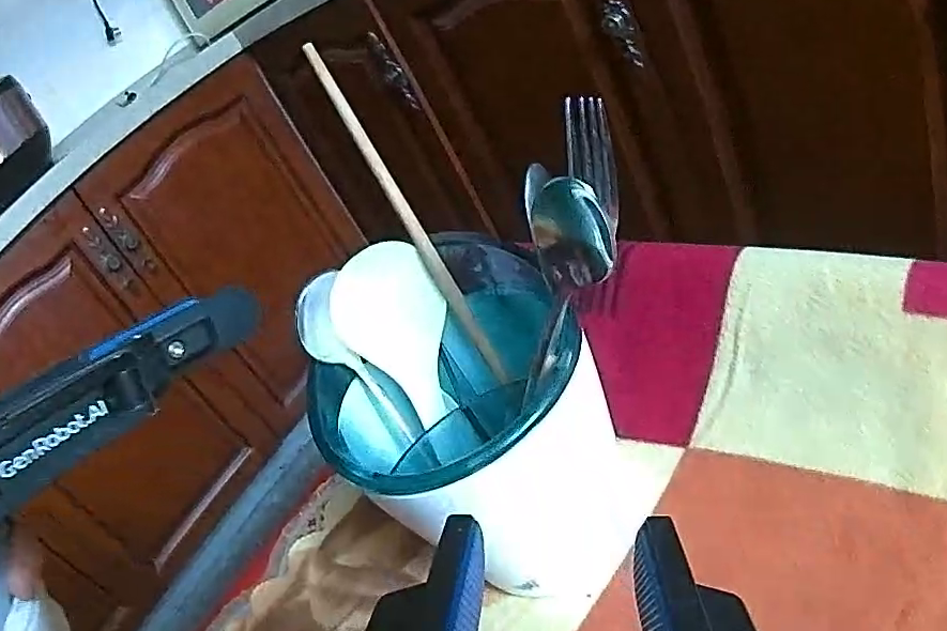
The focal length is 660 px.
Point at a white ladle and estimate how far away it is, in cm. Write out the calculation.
Pixel: (390, 309)
Edges: (356, 256), (447, 414)
Span in pixels = √((447 − 356)² + (414 − 256)²) = 182 px
Actual span ≈ 8.6 cm
Depth = focal length × actual span / span in pixels = 660 × 8.6 / 182 = 31.2 cm
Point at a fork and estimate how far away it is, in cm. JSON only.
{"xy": [597, 140], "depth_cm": 20.2}
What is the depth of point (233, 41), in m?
1.036
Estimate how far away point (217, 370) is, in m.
1.159
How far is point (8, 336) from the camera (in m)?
0.823
